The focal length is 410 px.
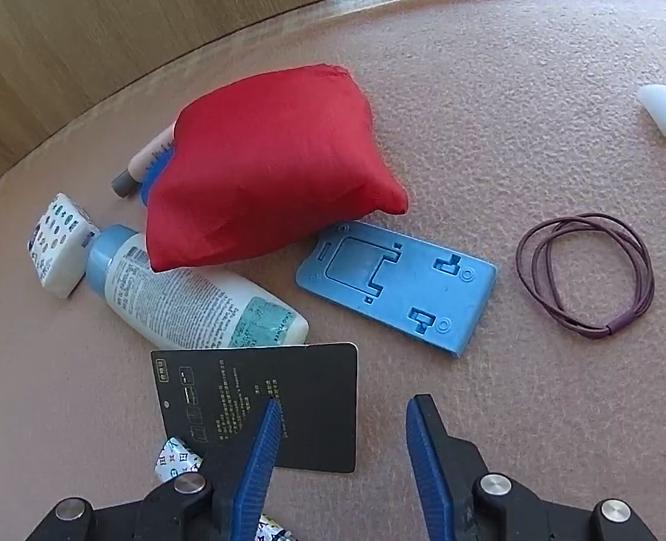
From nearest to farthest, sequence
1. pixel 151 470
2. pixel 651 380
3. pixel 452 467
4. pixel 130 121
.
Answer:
1. pixel 452 467
2. pixel 651 380
3. pixel 151 470
4. pixel 130 121

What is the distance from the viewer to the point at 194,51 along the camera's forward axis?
331 mm

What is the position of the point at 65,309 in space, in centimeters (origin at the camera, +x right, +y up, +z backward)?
(-18.6, -2.3, -24.0)

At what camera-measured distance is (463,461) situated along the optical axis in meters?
0.082

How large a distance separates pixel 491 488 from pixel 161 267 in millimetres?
136

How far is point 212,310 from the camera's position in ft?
0.515

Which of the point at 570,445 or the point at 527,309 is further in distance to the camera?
the point at 527,309

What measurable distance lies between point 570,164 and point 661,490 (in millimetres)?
136

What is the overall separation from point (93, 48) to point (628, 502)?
0.509m

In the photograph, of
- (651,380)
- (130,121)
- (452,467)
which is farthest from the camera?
(130,121)

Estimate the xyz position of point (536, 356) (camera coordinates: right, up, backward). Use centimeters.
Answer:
(7.1, -2.9, -12.8)

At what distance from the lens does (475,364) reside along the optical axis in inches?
5.33

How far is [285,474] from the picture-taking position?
14.2 centimetres

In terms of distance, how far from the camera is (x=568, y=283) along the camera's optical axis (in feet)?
0.439

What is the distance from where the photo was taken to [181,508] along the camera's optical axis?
0.065 metres

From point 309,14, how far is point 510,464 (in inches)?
13.02

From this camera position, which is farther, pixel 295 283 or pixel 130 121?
pixel 130 121

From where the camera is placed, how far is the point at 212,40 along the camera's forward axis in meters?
0.324

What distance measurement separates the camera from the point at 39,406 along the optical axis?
214 mm

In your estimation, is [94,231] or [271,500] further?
[94,231]

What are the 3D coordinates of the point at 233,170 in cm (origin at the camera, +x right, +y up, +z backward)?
(-3.8, 3.8, -14.9)

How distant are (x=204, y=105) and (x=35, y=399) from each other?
0.223 metres
